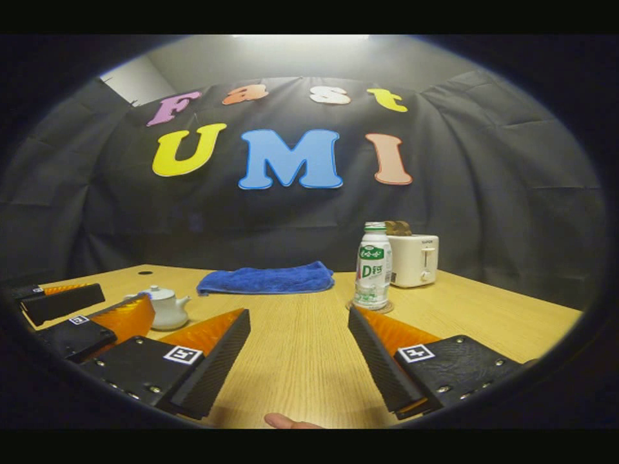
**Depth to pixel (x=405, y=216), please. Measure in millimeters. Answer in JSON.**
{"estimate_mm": 676}

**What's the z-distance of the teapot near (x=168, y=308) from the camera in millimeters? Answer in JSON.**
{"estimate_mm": 202}

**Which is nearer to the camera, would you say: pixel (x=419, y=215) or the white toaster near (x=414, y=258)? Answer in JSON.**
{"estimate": "white toaster near (x=414, y=258)"}

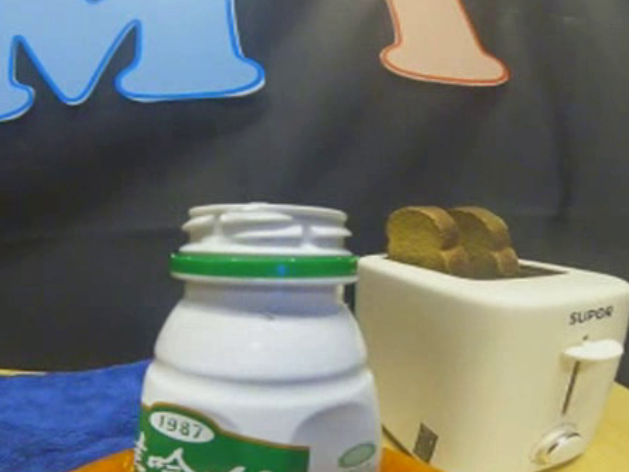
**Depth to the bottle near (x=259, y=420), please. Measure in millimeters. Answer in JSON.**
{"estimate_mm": 73}

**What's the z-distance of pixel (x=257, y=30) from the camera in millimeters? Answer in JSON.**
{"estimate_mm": 385}

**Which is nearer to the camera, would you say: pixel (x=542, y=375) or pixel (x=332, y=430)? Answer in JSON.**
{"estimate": "pixel (x=332, y=430)"}

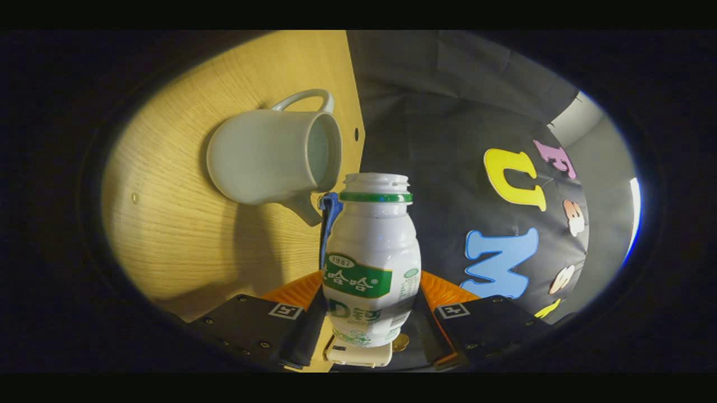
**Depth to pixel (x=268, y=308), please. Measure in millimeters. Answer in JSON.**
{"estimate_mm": 66}

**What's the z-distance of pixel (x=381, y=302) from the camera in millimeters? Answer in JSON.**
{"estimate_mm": 84}

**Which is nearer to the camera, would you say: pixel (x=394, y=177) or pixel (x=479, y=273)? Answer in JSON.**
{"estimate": "pixel (x=394, y=177)"}

